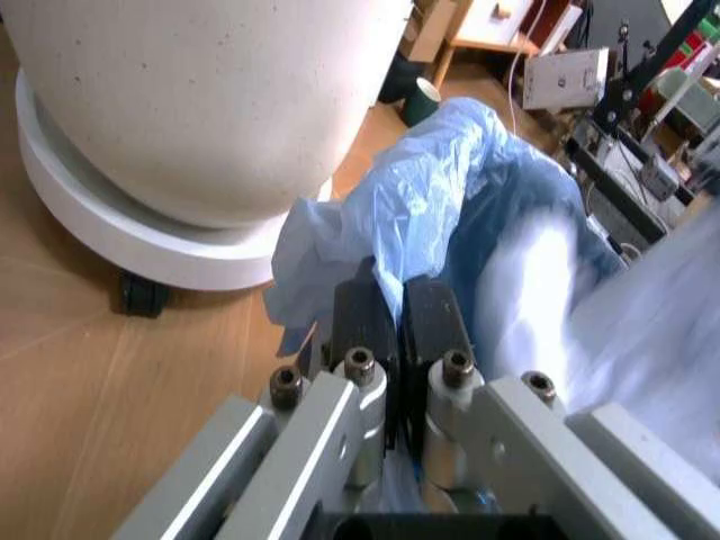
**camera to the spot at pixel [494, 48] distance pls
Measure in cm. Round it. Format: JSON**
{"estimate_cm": 133}

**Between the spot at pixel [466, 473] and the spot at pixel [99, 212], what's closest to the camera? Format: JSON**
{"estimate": "spot at pixel [466, 473]"}

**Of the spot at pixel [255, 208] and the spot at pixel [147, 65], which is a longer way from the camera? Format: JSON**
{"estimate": "spot at pixel [255, 208]"}

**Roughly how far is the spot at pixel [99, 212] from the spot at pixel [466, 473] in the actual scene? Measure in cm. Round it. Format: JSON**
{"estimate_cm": 41}

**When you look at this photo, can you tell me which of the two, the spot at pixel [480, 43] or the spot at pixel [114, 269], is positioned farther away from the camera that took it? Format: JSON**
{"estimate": "spot at pixel [480, 43]"}

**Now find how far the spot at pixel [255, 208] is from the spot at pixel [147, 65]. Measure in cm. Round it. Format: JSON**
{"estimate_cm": 15}

